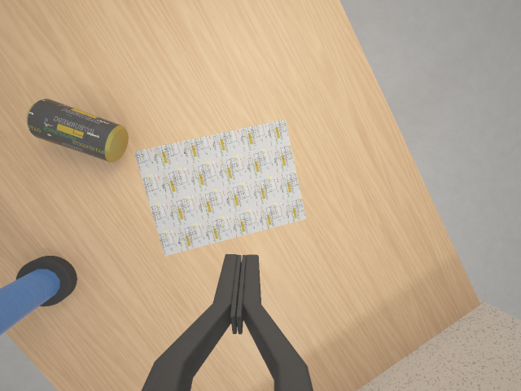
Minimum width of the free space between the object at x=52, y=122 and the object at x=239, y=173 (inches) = 0.5
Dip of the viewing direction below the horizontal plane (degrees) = 80
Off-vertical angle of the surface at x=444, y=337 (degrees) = 0
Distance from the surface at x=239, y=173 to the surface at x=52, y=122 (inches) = 11.9
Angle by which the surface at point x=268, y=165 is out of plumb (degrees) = 90
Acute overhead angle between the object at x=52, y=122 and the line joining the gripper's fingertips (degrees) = 19
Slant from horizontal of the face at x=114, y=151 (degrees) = 90
